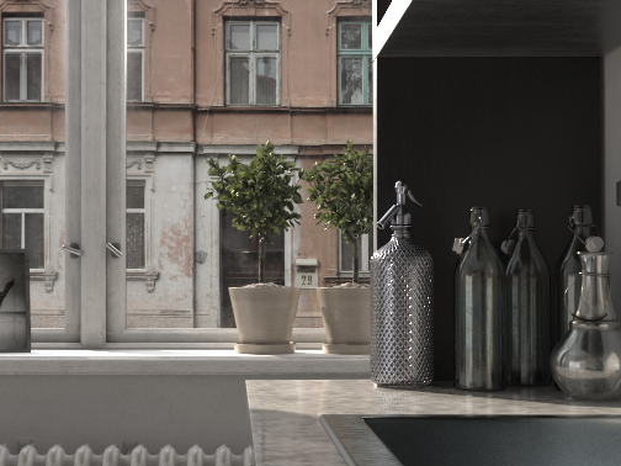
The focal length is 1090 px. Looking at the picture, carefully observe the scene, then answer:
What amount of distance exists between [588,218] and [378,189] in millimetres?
369

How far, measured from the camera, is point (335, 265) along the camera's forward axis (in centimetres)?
285

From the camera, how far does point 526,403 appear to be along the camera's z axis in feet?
5.31

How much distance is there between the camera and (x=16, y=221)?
110 inches

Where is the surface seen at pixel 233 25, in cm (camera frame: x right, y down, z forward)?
(-20, -54, 287)

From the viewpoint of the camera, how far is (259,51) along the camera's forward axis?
2866mm

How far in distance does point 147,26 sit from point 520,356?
1.46m

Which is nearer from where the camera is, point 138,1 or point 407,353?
point 407,353

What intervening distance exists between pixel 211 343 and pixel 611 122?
48.2 inches

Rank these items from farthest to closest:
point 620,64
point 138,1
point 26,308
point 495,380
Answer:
point 138,1, point 26,308, point 620,64, point 495,380

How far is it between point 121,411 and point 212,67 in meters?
0.92

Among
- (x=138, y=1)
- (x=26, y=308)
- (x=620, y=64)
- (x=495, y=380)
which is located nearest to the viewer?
(x=495, y=380)

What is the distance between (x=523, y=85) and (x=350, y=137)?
3.02ft

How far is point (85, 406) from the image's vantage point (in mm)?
2562

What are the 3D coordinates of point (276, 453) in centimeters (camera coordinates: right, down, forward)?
(-4, 23, 114)

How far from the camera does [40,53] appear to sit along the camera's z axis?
2.83 m

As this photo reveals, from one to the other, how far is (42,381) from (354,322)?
0.76m

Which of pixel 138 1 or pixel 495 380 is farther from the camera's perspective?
pixel 138 1

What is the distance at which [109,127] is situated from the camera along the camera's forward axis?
2.81 metres

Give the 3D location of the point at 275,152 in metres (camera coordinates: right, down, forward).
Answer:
(-0.09, -0.20, 2.66)

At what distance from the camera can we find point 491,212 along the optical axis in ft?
6.50

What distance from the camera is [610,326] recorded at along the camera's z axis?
1654 millimetres

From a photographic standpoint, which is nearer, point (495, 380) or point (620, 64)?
point (495, 380)
